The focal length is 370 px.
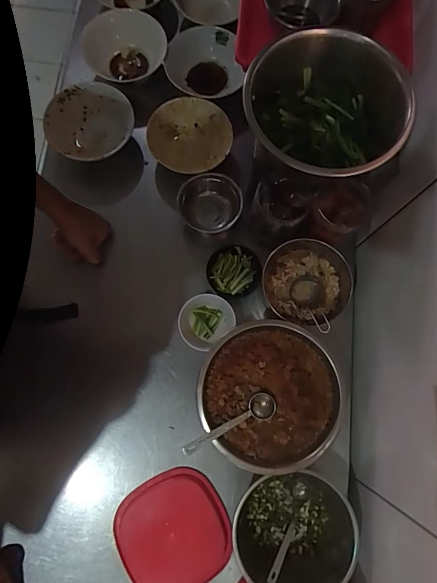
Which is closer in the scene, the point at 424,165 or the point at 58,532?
the point at 424,165

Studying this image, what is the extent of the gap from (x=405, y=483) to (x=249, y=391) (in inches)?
10.69

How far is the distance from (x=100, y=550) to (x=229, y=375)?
13.48 inches

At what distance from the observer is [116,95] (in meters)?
0.70

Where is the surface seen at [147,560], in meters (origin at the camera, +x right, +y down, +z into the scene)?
(-0.108, 0.410, 0.569)

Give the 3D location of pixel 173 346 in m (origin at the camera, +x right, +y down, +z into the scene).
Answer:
(-0.079, 0.096, 0.656)

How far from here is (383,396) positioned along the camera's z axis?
621 mm

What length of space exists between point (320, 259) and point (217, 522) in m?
0.46

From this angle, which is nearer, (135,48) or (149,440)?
(149,440)

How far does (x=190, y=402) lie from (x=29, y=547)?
32.5 cm

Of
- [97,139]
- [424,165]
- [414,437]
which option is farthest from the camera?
[97,139]

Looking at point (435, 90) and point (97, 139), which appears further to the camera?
point (97, 139)

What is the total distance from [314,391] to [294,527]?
22.4cm

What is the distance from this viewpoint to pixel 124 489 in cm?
60.3

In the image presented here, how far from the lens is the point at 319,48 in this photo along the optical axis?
1.690ft

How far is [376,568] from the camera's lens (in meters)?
0.51

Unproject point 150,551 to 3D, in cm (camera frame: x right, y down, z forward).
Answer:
(-10.4, 39.8, 57.2)

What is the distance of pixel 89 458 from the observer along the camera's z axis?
0.61 metres

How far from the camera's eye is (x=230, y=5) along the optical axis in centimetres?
75.7

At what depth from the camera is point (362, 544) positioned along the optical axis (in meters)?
0.53

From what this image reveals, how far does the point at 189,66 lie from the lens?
799mm

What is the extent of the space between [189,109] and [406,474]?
2.360 ft

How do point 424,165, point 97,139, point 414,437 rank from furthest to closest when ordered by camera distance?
point 97,139, point 414,437, point 424,165
